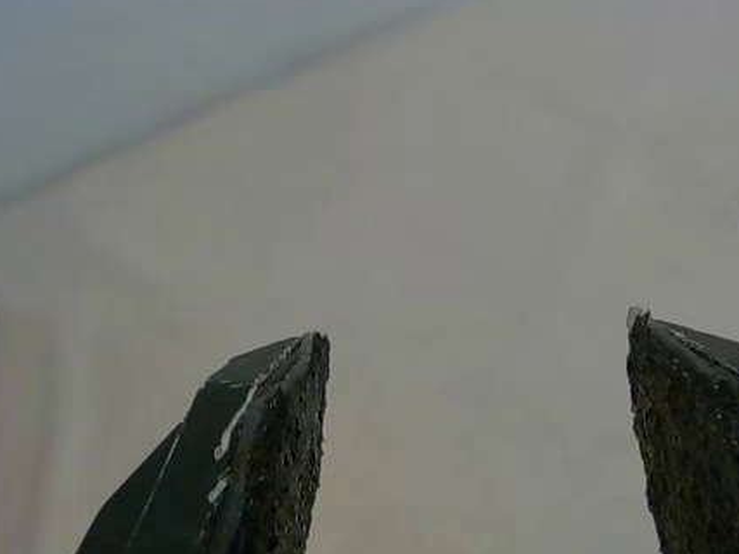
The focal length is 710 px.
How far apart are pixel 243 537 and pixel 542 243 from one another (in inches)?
14.07

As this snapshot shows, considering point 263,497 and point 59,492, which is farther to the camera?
point 59,492

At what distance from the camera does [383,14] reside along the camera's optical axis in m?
0.803

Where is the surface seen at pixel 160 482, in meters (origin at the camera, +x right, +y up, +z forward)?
(-0.021, -0.020, 0.070)

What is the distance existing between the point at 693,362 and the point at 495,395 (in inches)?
10.12

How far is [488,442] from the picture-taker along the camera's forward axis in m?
0.317

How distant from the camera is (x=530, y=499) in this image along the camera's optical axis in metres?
0.289

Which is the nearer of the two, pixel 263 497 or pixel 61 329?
pixel 263 497

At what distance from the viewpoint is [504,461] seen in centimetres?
30.7

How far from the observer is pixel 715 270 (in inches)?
13.55

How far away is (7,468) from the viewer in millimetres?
424

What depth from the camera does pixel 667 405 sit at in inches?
3.56

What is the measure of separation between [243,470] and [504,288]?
0.331 meters

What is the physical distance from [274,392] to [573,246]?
1.112 ft

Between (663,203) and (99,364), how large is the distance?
0.364 metres

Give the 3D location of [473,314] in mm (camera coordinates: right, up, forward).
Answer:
(56, -21, 382)

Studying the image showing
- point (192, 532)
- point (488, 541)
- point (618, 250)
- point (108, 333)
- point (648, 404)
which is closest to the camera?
point (192, 532)

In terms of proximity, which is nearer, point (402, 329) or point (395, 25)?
point (402, 329)

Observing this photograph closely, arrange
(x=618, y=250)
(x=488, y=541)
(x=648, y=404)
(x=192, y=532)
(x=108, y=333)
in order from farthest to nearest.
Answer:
1. (x=108, y=333)
2. (x=618, y=250)
3. (x=488, y=541)
4. (x=648, y=404)
5. (x=192, y=532)

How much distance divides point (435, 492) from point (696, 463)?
0.786 ft

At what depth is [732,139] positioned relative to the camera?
1.353 feet

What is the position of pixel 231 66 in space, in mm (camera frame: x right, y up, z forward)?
(-154, 234, 794)

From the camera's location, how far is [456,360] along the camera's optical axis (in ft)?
1.184
